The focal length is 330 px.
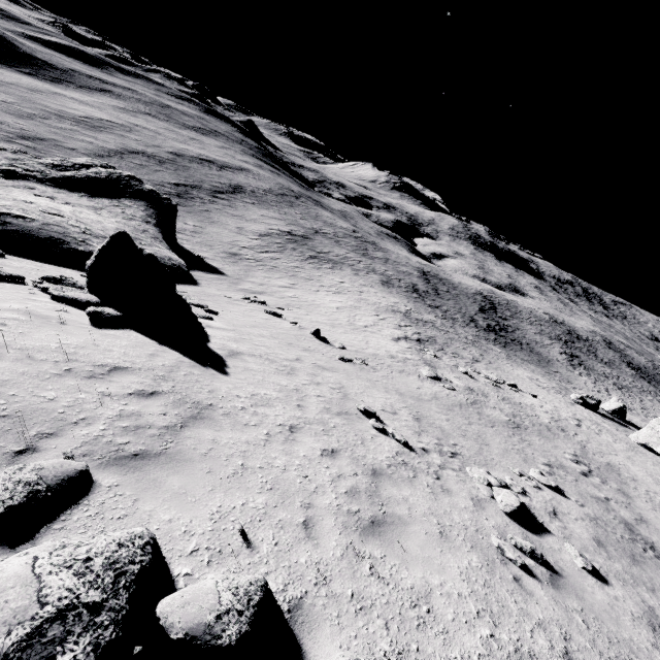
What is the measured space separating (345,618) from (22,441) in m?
4.95

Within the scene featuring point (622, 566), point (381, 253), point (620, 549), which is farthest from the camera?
point (381, 253)

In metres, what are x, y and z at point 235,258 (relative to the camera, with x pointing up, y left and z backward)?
(8.52, 11.22, -39.25)

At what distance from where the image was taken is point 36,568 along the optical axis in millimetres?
2953

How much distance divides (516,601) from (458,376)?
19.1m

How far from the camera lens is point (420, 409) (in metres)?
13.8

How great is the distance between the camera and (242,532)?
4594mm

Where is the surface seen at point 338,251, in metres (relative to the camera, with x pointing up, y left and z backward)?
(14.14, -1.57, -59.16)

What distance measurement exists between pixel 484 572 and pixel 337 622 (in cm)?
326

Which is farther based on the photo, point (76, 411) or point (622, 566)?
point (622, 566)

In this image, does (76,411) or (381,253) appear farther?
(381,253)

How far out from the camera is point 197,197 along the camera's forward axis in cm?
5509

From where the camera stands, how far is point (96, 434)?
515cm

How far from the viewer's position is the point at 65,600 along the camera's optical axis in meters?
2.76

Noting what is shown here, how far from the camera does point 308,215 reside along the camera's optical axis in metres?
73.6

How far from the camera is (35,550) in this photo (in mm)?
3221

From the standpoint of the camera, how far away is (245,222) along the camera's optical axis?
54.0 m

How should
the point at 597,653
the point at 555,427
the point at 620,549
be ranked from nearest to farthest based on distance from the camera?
1. the point at 597,653
2. the point at 620,549
3. the point at 555,427

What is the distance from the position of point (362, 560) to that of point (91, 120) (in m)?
94.6

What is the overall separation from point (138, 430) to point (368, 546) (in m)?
4.28

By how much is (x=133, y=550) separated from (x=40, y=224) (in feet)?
76.0

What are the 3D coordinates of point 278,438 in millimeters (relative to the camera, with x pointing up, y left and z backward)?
(-2386, 1120, -7238)

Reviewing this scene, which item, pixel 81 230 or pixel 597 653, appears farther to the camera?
pixel 81 230
